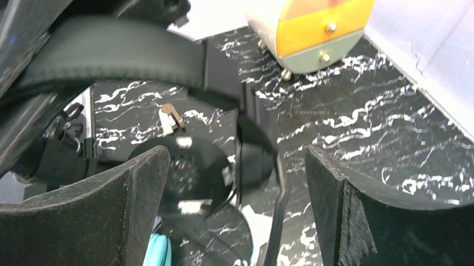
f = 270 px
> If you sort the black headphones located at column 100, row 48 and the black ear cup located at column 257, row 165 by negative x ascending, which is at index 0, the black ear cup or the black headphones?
The black ear cup.
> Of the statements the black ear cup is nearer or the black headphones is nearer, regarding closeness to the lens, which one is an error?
The black ear cup is nearer.
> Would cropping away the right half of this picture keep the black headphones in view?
Yes.
